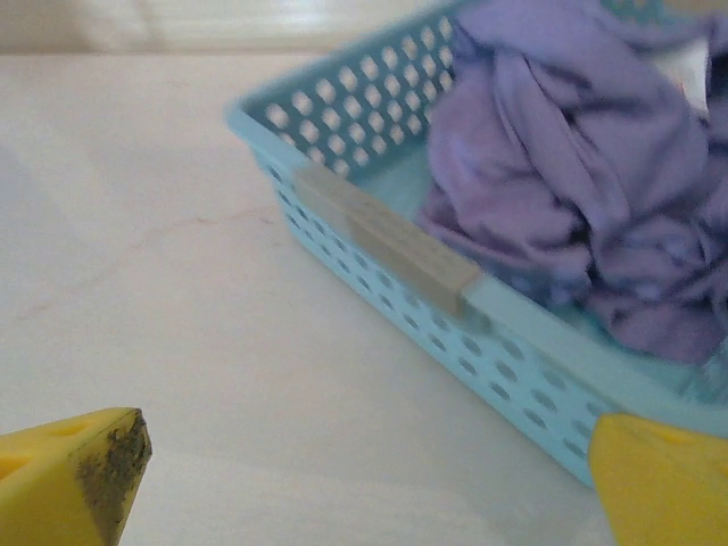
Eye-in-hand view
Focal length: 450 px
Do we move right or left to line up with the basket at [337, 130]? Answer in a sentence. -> For alignment with the basket at [337, 130], the direction of travel is left.
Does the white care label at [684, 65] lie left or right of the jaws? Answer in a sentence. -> To grasp the white care label at [684, 65], the jaws have to slide right.
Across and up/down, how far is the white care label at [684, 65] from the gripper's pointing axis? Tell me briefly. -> You'd move 14.5 centimeters to the right and 6.6 centimeters up.
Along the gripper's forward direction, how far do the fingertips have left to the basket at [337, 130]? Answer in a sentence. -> In the gripper's forward direction, the gap from the tips to the basket at [337, 130] measures 18.1 centimeters.
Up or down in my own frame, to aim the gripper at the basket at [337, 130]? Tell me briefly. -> It's up in the gripper's frame.
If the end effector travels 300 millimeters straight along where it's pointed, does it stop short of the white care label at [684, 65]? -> No
